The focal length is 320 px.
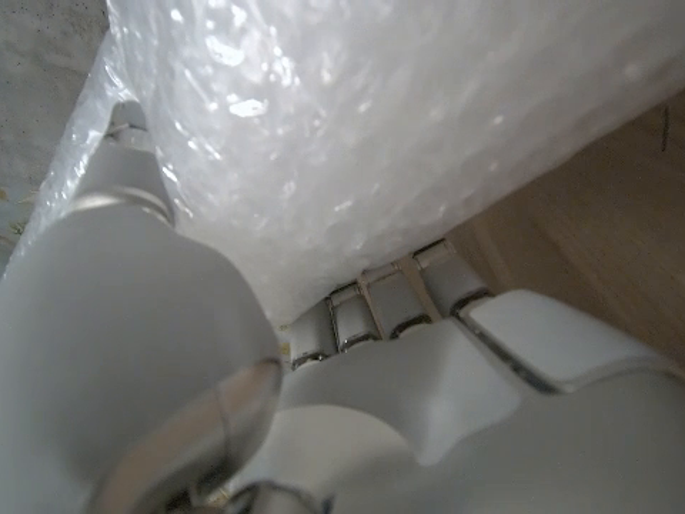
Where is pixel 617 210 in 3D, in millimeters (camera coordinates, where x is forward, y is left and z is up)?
(183, -147, 23)

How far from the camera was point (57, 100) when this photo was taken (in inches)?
27.24

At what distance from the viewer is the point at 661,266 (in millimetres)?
158

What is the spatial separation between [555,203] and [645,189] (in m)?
0.051

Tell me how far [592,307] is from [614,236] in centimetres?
3.7

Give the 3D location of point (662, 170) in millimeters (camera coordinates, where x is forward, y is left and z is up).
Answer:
(166, -155, 38)

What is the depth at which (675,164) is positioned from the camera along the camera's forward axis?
0.162m

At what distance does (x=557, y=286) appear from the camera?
0.208 m

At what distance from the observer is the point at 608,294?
0.583ft

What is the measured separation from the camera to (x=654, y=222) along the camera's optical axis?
16.5 cm

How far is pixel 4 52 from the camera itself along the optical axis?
24.64 inches

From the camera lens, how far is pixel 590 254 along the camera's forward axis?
0.192m

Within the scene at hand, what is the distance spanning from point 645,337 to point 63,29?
0.943 m

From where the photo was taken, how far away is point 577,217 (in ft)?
0.673

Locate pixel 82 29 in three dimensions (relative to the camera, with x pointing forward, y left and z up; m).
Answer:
(0.606, 0.519, 0.415)

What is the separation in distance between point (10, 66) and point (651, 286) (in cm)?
105.9

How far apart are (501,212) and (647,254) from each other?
11.3 centimetres

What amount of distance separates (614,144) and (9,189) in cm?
100.7
